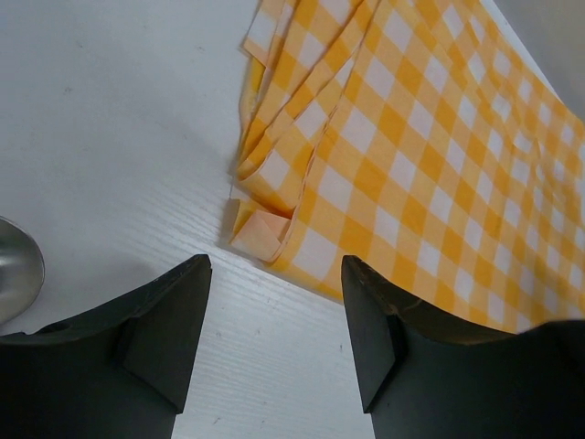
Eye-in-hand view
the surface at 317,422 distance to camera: 8.9 inches.
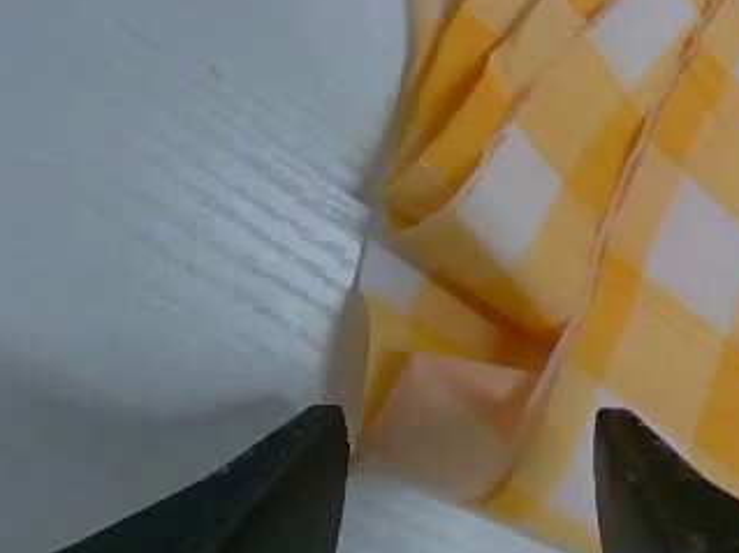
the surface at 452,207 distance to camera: 6.0 inches.
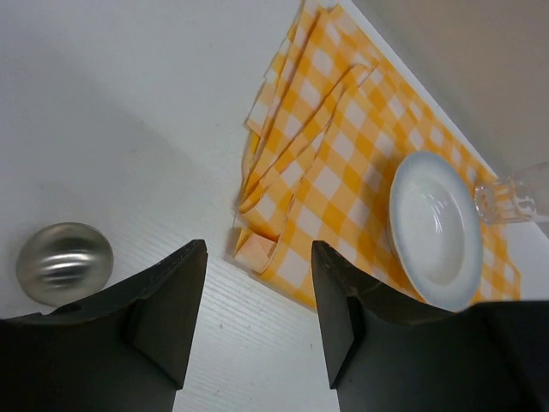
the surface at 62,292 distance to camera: 7.4 inches.
